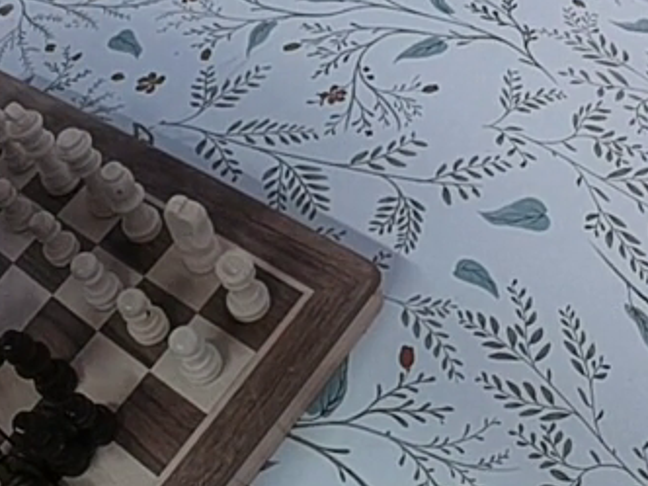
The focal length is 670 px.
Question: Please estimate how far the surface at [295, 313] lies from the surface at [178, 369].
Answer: In the real scene, the surface at [295, 313] and the surface at [178, 369] are separated by 0.050 m, point to point.

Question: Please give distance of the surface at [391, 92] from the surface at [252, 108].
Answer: distance from the surface at [391, 92] to the surface at [252, 108] is roughly 0.073 m

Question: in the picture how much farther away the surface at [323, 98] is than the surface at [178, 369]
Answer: The offset in depth of the surface at [323, 98] relative to the surface at [178, 369] is 0.101 m.

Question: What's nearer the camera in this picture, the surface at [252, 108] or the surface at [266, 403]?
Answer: Between the surface at [266, 403] and the surface at [252, 108], the nearer to the camera turns out to be the surface at [266, 403].

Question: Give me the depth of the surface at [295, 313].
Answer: The distance between the lens and the surface at [295, 313] is 0.254 m.

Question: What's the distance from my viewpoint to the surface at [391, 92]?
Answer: The range from the camera to the surface at [391, 92] is 0.344 m.

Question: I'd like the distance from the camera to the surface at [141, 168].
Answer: In camera coordinates, the surface at [141, 168] has a depth of 0.301 m.

